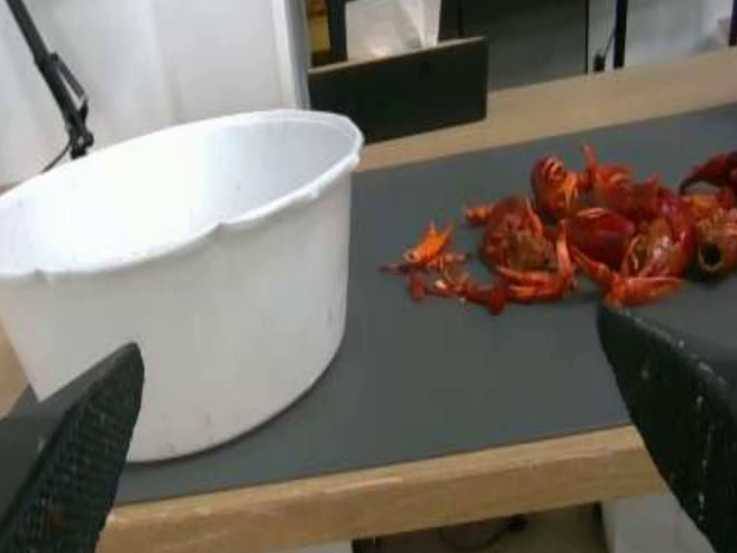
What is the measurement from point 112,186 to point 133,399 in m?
0.347

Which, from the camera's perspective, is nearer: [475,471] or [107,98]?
[475,471]

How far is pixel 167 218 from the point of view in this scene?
0.427 m

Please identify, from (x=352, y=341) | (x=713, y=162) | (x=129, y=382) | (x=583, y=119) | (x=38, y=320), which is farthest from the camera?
(x=583, y=119)

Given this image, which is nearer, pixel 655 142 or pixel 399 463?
pixel 399 463

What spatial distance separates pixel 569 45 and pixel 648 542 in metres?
2.171

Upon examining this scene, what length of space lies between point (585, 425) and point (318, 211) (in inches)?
5.55

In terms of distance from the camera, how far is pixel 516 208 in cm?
43.7

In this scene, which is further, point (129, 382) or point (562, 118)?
point (562, 118)

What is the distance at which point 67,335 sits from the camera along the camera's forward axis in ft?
0.730

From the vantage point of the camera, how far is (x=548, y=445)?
0.247 metres

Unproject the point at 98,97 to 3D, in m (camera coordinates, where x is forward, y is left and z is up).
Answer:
(0.817, 0.414, 0.206)

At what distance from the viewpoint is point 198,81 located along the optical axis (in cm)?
80.6

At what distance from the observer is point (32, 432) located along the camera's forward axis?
0.075 m

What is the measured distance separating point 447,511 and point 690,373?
168mm

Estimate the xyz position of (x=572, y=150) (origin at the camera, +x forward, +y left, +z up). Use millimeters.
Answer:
(591, -209, 97)

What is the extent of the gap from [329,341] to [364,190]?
0.270 metres

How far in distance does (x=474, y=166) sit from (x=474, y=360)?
0.297m

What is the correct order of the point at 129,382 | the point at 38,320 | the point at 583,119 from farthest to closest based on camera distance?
1. the point at 583,119
2. the point at 38,320
3. the point at 129,382

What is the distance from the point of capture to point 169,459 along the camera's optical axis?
0.840 ft

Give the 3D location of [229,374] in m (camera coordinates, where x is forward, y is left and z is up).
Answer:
(0.247, 0.063, -0.034)

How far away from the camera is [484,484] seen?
0.784ft

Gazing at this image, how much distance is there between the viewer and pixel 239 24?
79.0cm
